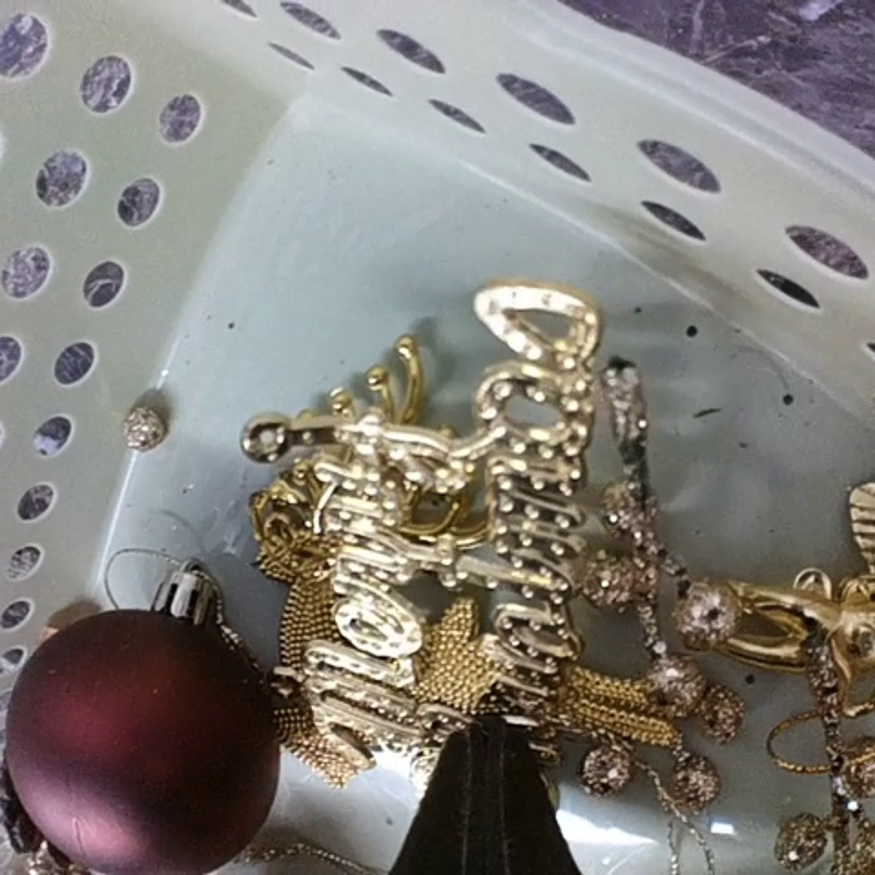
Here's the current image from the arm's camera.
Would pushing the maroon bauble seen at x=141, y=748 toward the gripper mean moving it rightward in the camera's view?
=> yes
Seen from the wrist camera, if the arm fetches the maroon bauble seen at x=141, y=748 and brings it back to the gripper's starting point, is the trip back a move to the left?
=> no
